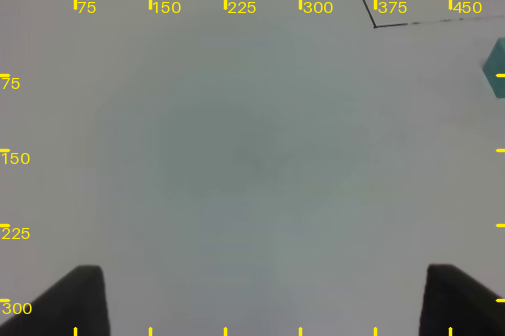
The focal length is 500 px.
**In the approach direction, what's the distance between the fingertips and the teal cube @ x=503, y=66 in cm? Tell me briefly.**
The approach depth from the fingertips to the teal cube @ x=503, y=66 is about 35.4cm.

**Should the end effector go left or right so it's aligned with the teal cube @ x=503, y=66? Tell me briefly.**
With the gripper as reference, the teal cube @ x=503, y=66 sits to the right.

